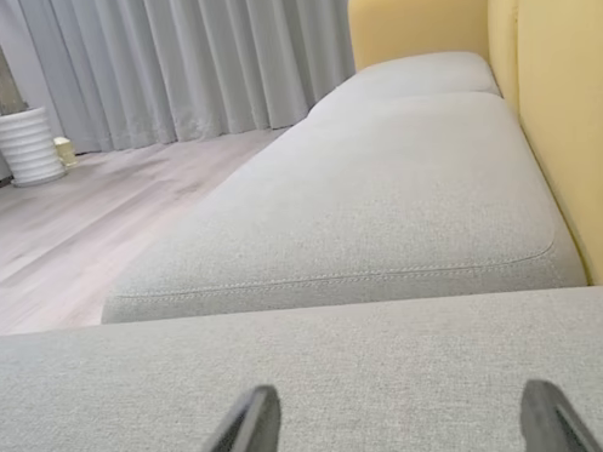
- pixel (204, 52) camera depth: 159.1 inches
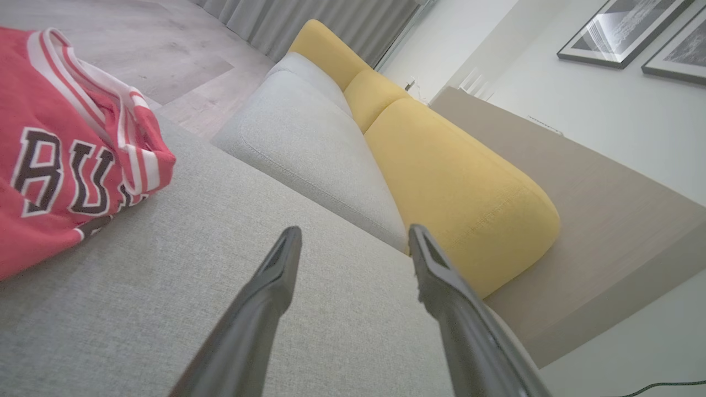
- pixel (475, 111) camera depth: 56.9 inches
